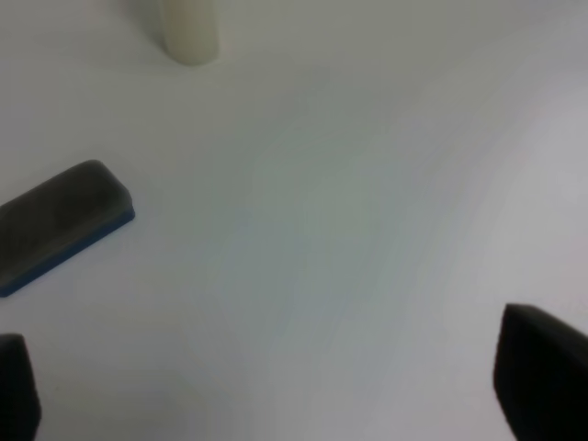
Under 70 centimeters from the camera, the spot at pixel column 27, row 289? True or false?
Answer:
True
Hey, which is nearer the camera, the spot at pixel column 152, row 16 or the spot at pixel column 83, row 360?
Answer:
The spot at pixel column 83, row 360
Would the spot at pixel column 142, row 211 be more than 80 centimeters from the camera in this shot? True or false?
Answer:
False
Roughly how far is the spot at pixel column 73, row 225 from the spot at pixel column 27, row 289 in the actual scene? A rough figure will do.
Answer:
4 centimeters
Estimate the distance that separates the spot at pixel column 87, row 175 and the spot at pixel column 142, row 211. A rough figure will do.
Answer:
3 centimeters
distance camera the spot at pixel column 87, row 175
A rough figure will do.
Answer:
30 centimeters
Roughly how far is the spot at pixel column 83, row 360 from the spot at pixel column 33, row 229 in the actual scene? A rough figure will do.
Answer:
7 centimeters
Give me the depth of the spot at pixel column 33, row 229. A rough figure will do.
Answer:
28 centimeters
